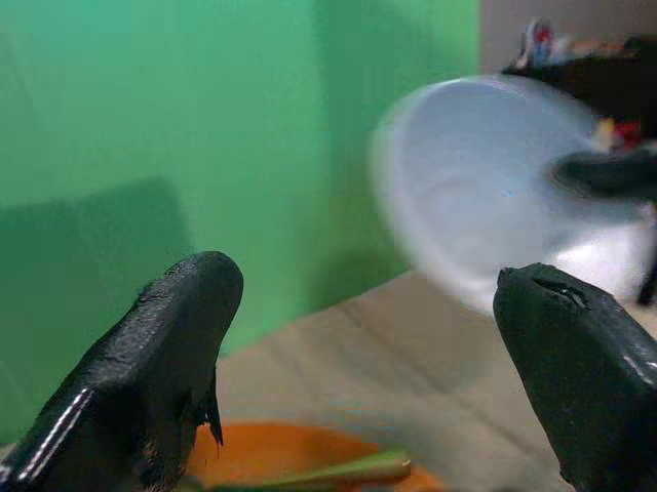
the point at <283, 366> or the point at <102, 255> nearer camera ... The point at <102, 255>
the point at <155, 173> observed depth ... 34.2 cm
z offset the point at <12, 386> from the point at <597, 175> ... 8.9 cm
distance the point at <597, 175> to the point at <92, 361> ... 26.3 cm
